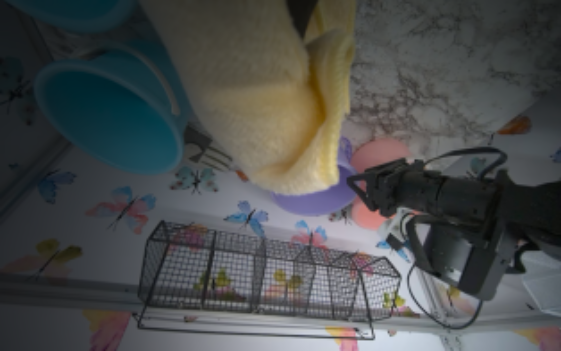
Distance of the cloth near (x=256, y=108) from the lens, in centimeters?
approximately 5.9 cm
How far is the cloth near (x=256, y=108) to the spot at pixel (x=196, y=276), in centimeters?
approximately 53.0 cm
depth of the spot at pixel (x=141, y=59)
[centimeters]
approximately 31.9 cm
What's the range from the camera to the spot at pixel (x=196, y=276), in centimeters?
approximately 48.4 cm
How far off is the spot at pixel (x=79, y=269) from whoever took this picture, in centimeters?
approximately 43.4 cm
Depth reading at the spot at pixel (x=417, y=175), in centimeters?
approximately 28.0 cm
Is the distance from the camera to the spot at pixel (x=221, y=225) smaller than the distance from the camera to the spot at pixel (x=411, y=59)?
no
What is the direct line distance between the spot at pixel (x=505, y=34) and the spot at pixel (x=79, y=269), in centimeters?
approximately 98.6 cm
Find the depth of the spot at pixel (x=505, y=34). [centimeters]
approximately 37.6 cm
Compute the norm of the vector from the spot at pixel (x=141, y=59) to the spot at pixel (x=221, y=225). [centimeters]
approximately 41.6 cm
